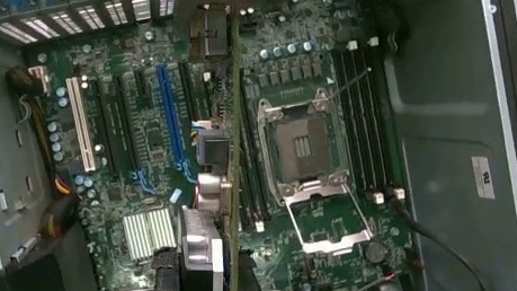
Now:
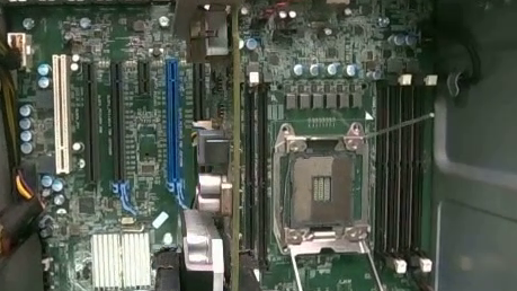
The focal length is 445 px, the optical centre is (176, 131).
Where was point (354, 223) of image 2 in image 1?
[335, 170]
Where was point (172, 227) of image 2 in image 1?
[186, 200]
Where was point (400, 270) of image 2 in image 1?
[379, 201]
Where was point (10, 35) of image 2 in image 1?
[31, 69]
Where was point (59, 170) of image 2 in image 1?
[87, 169]
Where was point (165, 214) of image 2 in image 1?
[178, 190]
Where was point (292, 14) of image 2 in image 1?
[250, 10]
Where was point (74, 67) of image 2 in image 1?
[84, 85]
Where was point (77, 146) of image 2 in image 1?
[98, 147]
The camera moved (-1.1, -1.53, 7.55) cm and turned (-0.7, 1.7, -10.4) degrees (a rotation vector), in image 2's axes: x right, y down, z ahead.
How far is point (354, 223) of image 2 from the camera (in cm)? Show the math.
In image 1: (335, 170)
Lens distortion: small
With the camera's turn undone = (335, 170) rotated by (0.7, -1.7, 10.4) degrees = (311, 191)
Parallax in x = 311 − 354 = -43 px
Pixels from centre = 311 − 176 = 135 px
Depth = (focal length × move right − pixels from centre × move ahead) / parallax = (445 × (-1.1) − 135 × 7.55) / (-43) = (-489.5 − 1019.25) / (-43) = -1508.75 / (-43) = 35.1 cm
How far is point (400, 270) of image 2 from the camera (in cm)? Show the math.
In image 1: (379, 201)
Lens distortion: small
With the camera's turn undone = (379, 201) rotated by (0.7, -1.7, 10.4) degrees = (348, 228)
Parallax in x = 348 − 400 = -52 px
Pixels from centre = 348 − 176 = 172 px
Depth = (focal length × move right − pixels from centre × move ahead) / parallax = (445 × (-1.1) − 172 × 7.55) / (-52) = (-489.5 − 1298.6) / (-52) = -1788.1 / (-52) = 34.4 cm
